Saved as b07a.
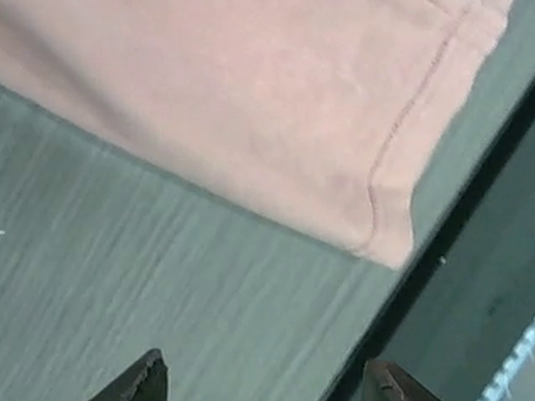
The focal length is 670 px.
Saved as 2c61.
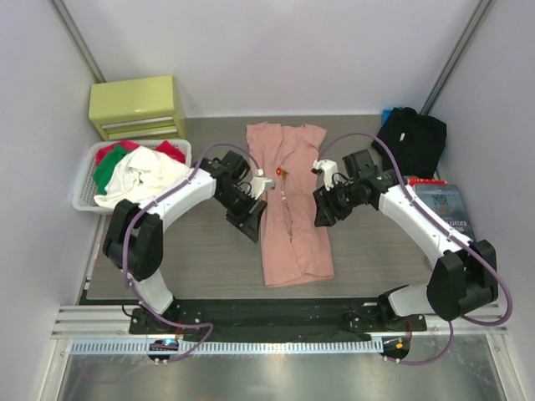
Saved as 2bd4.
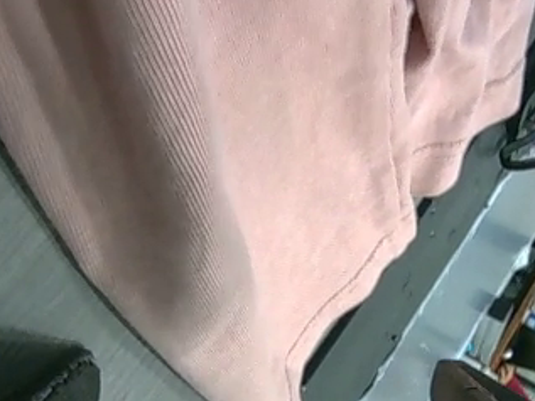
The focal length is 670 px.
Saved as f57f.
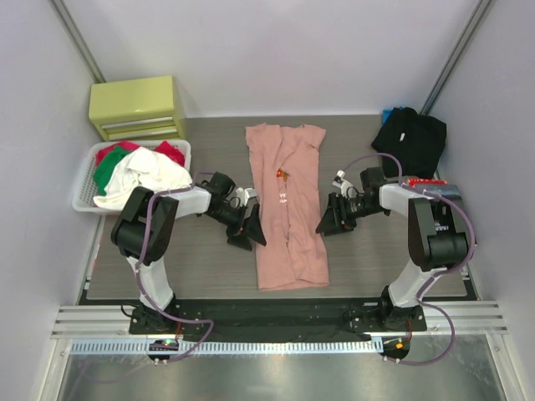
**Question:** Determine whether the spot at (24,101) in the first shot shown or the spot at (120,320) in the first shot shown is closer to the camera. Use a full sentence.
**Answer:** Checking the spot at (24,101) in the first shot shown against the spot at (120,320) in the first shot shown, the one with less depth is the spot at (24,101) in the first shot shown.

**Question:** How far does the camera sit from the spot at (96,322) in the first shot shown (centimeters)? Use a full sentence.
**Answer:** The spot at (96,322) in the first shot shown has a depth from the camera of 22.8cm.

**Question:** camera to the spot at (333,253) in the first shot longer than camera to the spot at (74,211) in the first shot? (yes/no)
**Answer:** yes

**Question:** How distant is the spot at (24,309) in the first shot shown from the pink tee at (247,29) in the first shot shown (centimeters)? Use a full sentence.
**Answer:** The segment joining the pink tee at (247,29) in the first shot shown and the spot at (24,309) in the first shot shown has a length of 11.3cm.

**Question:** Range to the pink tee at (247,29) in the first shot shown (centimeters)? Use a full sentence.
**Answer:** The pink tee at (247,29) in the first shot shown is at a depth of 21.0cm.

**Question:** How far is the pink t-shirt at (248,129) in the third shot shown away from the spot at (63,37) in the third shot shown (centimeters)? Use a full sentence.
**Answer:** The segment joining the pink t-shirt at (248,129) in the third shot shown and the spot at (63,37) in the third shot shown has a length of 5.2cm.

